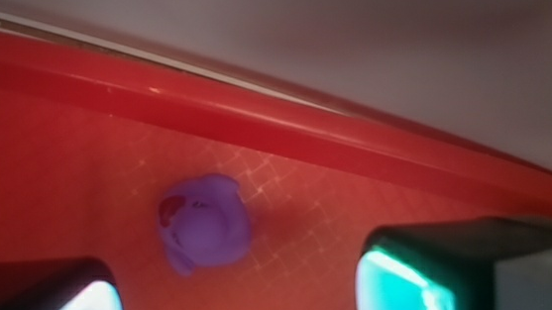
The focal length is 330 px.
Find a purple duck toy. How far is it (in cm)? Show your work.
Pixel: (203, 222)
Edges: (192, 178), (215, 265)
Apparent span = sqrt((215 - 192)^2 + (265 - 178)^2) = 90 px
Real span ≈ 4.1 cm
Distance = focal length * real span / apparent span = 330 * 4.1 / 90 = 15.0 cm
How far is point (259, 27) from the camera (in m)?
0.16
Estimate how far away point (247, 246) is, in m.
0.15
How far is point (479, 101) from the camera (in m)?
0.16
